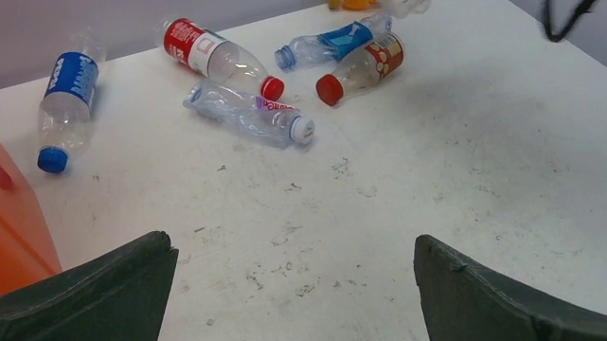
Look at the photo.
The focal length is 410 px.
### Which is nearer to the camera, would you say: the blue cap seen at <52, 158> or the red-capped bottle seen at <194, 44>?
the blue cap

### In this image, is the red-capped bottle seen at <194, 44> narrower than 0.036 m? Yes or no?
no

